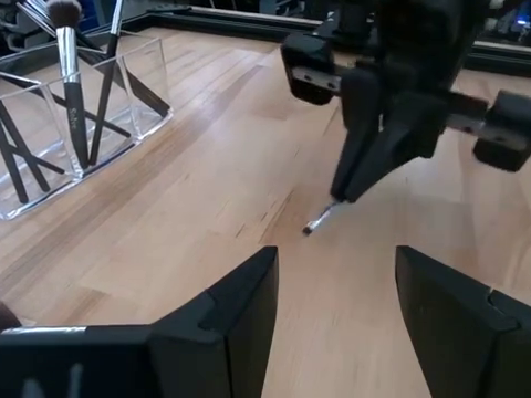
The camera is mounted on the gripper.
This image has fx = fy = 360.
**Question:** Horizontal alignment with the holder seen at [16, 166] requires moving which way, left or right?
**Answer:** left

